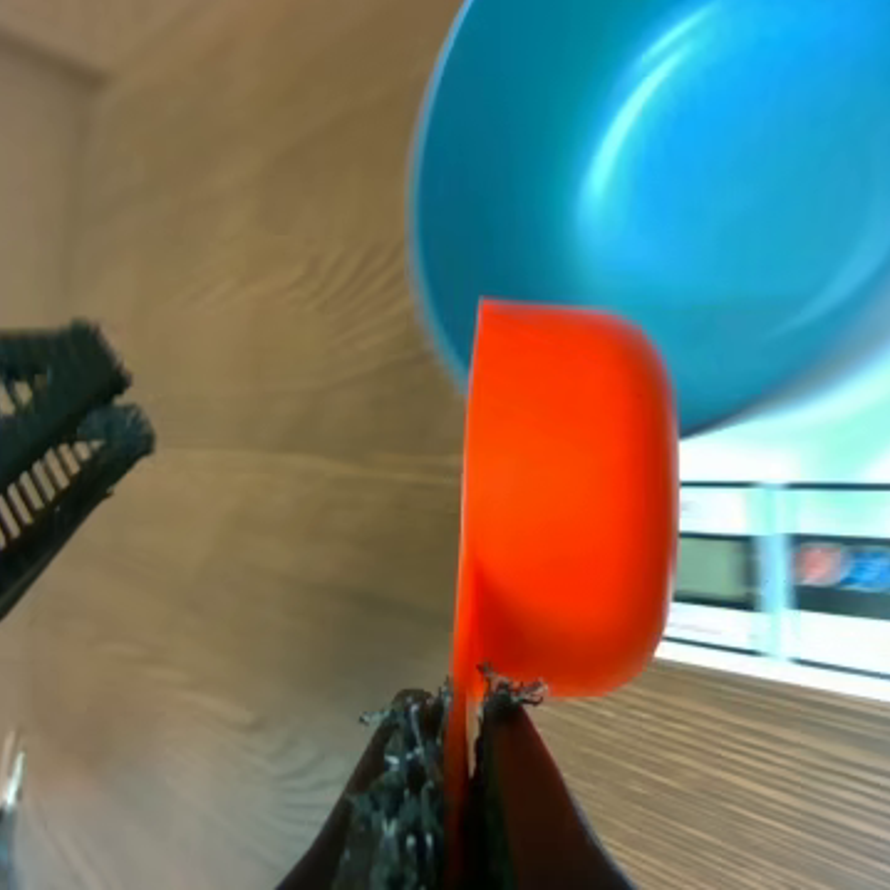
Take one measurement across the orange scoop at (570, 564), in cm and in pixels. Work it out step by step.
True size ≈ 2.6 cm
Opposite edges: (463, 558), (668, 571)
Size in pixels = √((668 − 463)² + (571 − 558)²) = 205 px
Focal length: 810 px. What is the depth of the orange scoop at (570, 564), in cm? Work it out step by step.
Distance = focal length × true size ÷ size in pixels = 810 × 2.6 ÷ 205 = 10.3 cm
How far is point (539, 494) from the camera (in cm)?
9.6
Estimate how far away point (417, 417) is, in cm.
40.3
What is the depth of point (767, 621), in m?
0.25
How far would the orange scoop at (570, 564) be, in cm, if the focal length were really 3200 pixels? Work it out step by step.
Distance = focal length × true size ÷ size in pixels = 3200 × 2.6 ÷ 205 = 40.6 cm
